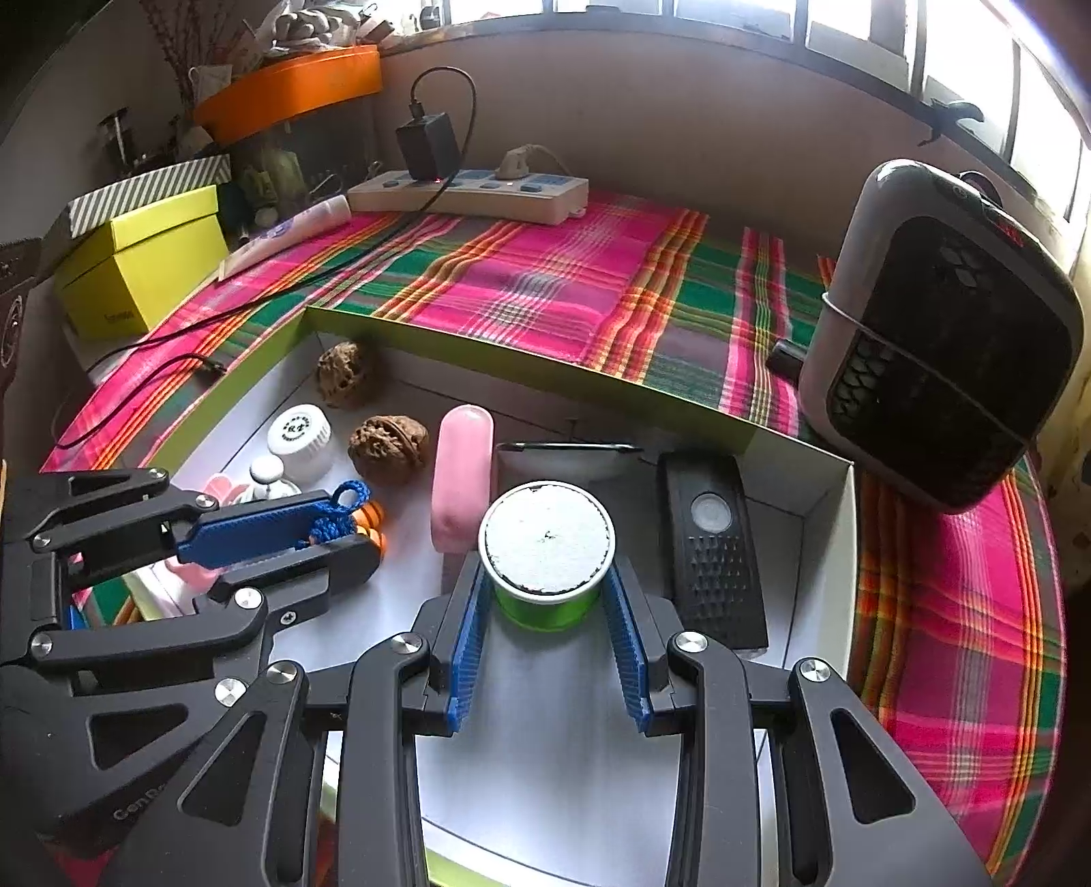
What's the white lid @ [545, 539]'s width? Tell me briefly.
Approximately 3.3 cm.

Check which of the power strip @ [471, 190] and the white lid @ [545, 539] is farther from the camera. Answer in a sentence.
The power strip, it's more distant.

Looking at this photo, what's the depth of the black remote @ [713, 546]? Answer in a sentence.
Its depth is about 10.9 cm.

